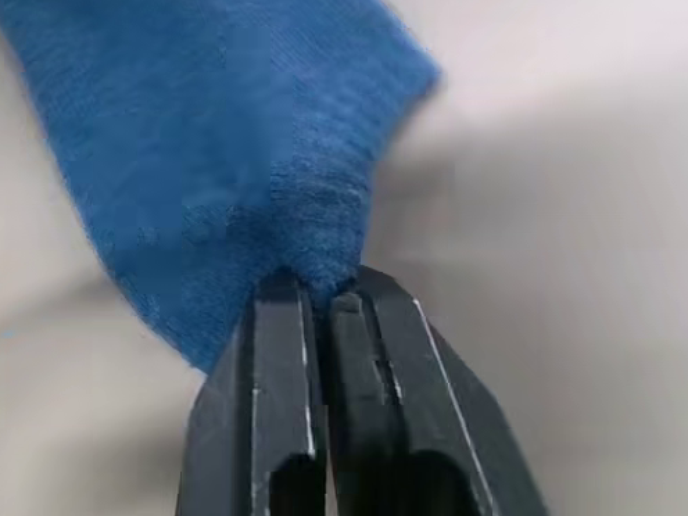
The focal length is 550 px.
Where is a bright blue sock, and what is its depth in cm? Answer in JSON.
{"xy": [222, 82], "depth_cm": 10.6}
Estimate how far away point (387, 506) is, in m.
0.060
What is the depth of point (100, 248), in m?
0.107
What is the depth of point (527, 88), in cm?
11.2
